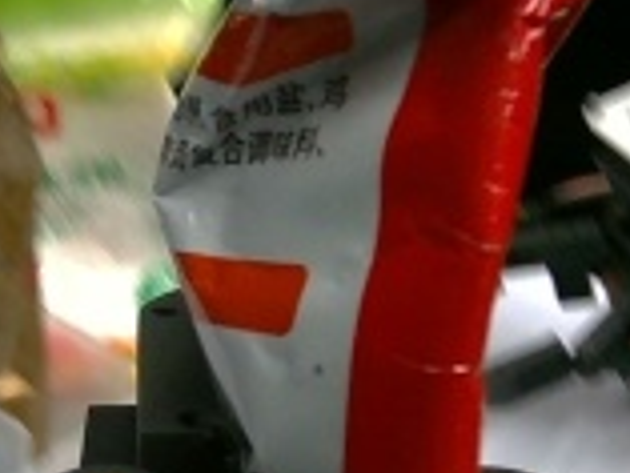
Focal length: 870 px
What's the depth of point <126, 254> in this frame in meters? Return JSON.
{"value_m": 0.337}

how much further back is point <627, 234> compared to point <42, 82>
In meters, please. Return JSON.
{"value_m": 0.109}

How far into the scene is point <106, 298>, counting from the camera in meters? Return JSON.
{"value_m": 0.333}

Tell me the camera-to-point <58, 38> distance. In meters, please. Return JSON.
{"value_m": 0.313}

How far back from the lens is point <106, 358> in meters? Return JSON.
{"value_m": 0.320}

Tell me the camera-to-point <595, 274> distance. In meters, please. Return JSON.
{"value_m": 0.439}

